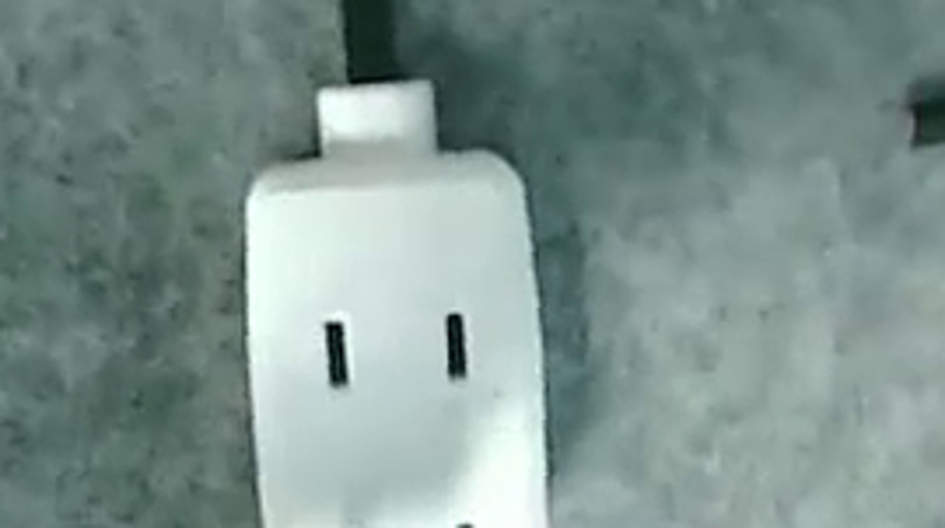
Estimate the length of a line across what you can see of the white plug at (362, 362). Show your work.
Actual span ~ 3.0 cm
Edges: (249, 370), (539, 352)
Span in the image = sqrt((539 - 249)**2 + (370 - 352)**2) = 291 px
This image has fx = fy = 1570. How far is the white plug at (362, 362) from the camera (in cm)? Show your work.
Distance from the camera = focal length * actual span / span in the image = 1570 * 3.0 / 291 = 16.2 cm
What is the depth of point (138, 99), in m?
0.16
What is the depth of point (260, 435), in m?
0.17
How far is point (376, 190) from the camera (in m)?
0.16
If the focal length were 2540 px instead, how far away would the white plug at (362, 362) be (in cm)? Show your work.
Distance from the camera = focal length * actual span / span in the image = 2540 * 3.0 / 291 = 26.2 cm
